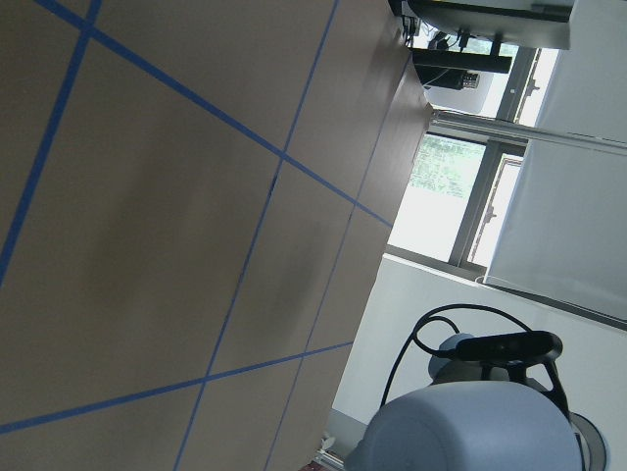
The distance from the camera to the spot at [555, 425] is 11.8 inches.
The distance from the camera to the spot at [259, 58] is 24.8 inches.
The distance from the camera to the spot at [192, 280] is 25.5 inches.
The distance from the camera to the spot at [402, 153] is 50.4 inches.
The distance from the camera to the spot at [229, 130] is 24.5 inches.
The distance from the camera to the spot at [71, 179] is 17.2 inches.
